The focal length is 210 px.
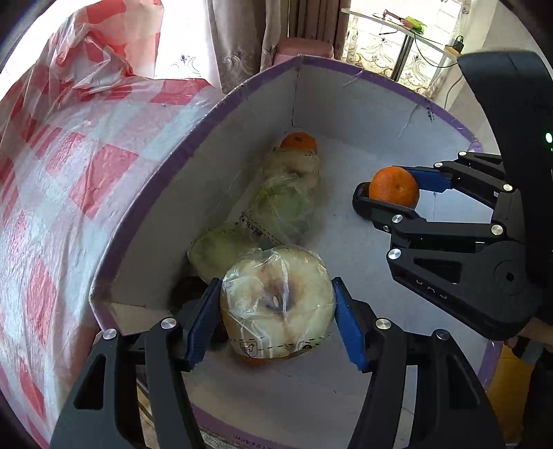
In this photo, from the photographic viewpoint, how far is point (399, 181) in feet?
0.437

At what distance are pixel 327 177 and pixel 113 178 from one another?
22.5 centimetres

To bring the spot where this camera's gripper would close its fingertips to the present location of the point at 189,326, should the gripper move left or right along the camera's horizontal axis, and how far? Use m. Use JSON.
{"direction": "left", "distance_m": 0.035}

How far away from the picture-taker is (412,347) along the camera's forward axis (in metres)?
0.060

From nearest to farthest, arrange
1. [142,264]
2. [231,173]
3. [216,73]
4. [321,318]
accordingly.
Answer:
[321,318], [142,264], [231,173], [216,73]

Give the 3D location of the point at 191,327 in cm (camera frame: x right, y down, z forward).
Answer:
(-3.4, 3.9, 7.3)

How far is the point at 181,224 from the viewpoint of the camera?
0.152 metres

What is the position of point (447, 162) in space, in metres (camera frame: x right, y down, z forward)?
(0.127, -0.050, 0.116)

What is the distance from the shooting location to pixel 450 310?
6.5cm

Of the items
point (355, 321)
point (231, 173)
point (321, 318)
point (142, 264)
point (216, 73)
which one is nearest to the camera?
point (355, 321)

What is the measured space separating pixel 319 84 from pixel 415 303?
280mm

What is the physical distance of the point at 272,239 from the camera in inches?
7.33

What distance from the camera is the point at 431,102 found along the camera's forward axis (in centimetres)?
16.9

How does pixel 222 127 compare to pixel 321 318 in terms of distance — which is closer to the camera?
pixel 321 318

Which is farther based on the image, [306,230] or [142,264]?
[306,230]

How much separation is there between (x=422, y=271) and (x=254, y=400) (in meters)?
0.176

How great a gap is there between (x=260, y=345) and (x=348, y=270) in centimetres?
14.1

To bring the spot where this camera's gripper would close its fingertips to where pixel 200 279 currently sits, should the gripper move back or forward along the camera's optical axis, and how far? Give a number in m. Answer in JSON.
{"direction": "forward", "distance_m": 0.046}

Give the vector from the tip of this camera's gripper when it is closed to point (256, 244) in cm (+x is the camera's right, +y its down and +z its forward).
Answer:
(-1.8, -2.2, 5.2)

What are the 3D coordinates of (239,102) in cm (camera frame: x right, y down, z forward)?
(-3.2, -10.7, 15.4)

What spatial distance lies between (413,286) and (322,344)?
124mm

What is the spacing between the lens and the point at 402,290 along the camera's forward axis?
197 mm

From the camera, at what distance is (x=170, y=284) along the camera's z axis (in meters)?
0.163

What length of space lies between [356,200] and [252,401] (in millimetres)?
228

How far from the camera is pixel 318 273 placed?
112 mm

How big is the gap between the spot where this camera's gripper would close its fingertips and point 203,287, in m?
0.079

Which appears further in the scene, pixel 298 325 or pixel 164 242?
pixel 164 242
